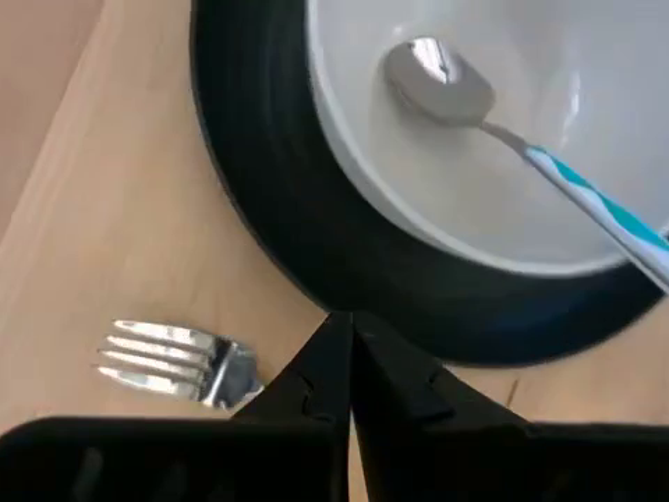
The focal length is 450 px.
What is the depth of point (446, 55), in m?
0.20
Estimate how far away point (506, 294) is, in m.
0.21
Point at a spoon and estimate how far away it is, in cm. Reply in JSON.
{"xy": [438, 84], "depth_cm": 19.3}
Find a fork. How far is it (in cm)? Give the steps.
Pixel: (179, 361)
Endpoints: (174, 395), (190, 330)
Span in pixels = sqrt((190 - 174)**2 + (395 - 330)**2) = 67 px
Real span ~ 2.8 cm
Depth = focal length * real span / span in pixels = 450 * 2.8 / 67 = 18.8 cm
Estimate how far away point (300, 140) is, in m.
0.20
